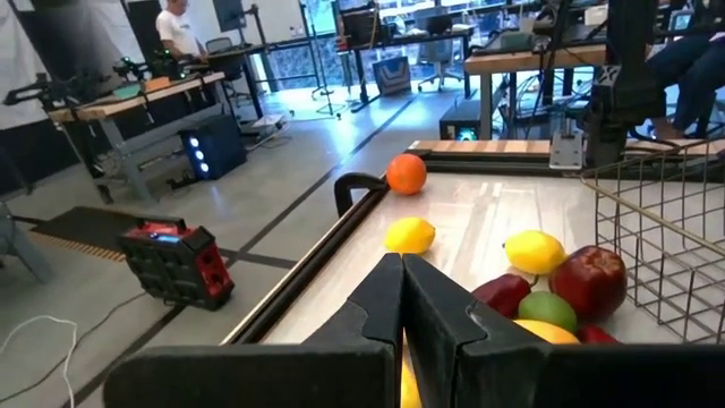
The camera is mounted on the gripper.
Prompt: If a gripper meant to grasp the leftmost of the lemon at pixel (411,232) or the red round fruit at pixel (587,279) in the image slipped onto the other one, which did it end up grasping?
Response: the red round fruit

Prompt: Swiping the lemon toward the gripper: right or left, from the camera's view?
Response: left

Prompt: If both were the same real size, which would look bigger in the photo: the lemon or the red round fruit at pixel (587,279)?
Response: the red round fruit

